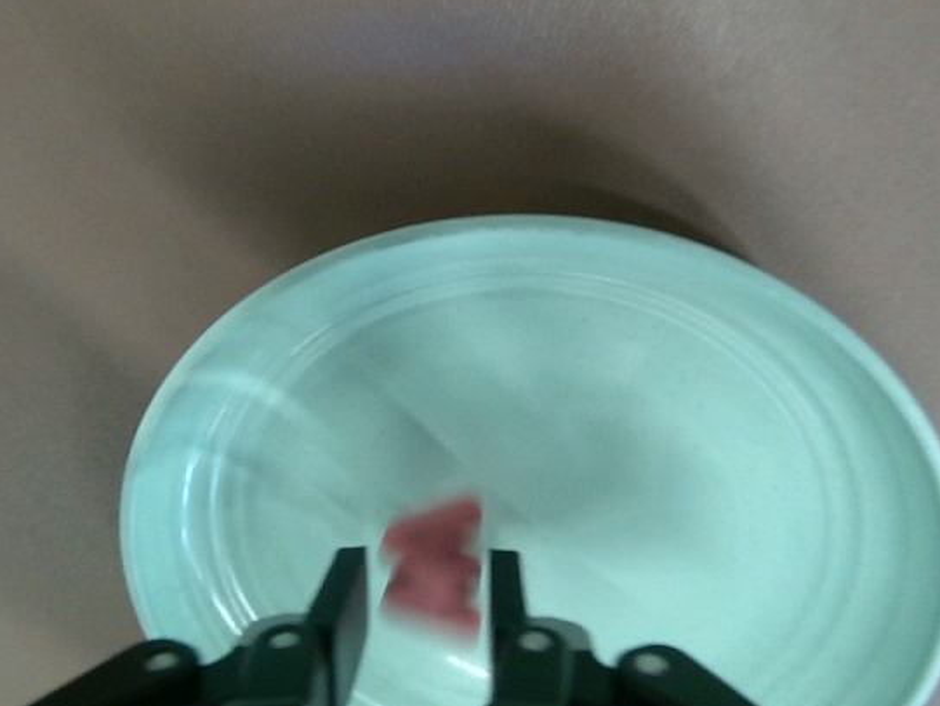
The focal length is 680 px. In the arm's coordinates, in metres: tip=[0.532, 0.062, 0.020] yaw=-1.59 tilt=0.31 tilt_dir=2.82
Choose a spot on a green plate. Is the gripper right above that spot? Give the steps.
Green plate: at (749, 447)
Spot straight below the gripper: (435, 567)
Gap right in the image ≈ 0.076 m
Gap up in the image ≈ 0.032 m
Image right, in the arm's axes = (cos(yaw), sin(yaw)) = (cos(-1.59), sin(-1.59)) = (-0.019, -1.000)
Image up, in the arm's axes = (-sin(yaw), cos(yaw)) = (1.000, -0.019)
Move = gap right × image right + gap up × image up = 0.076 × (-0.019, -1.000) + 0.032 × (1.000, -0.019) = (0.031, -0.077) m
Goal = tip + move = (0.532, 0.062) + (0.031, -0.077) = (0.563, -0.015) m
Length of the move = √(0.031² + (-0.077)²) = 0.083 m
Lined up (within 0.02 m)? 0.083 ≥ 0.02, so no
